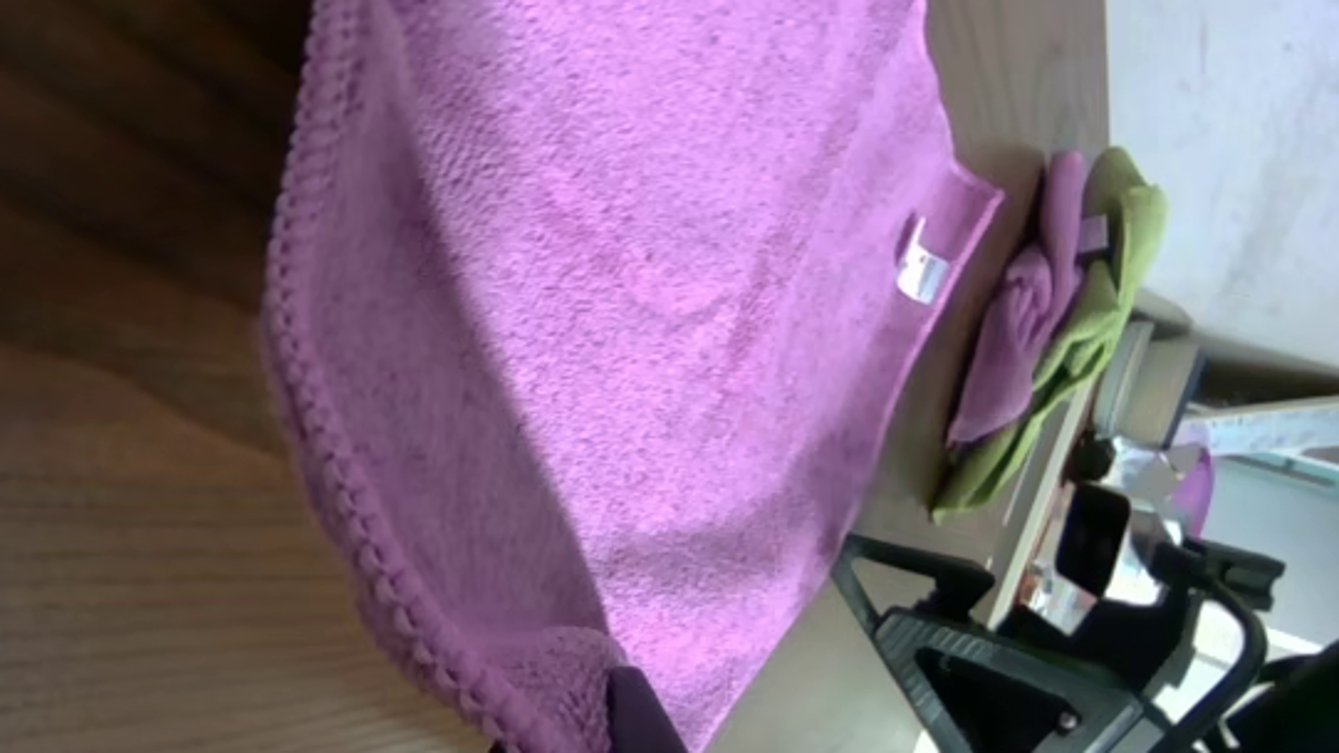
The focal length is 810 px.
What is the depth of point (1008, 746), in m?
0.272
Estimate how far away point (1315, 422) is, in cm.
128.8
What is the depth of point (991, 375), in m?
0.496
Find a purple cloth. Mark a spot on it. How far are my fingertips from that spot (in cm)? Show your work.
Where the fingertips would meet: pixel (575, 707), depth: about 9.5 cm
Purple cloth: pixel (1035, 293), depth: about 49.3 cm
Ahead = object depth - fingertip depth = 49.3 - 9.5 = 39.8 cm
Right of the fingertips: about 28.0 cm
Down from the fingertips: about -11.3 cm
Total distance = sqrt(ahead^2 + right^2 + down^2) = sqrt(39.8^2 + 28.0^2 + (-11.3)^2) = 50.0 cm
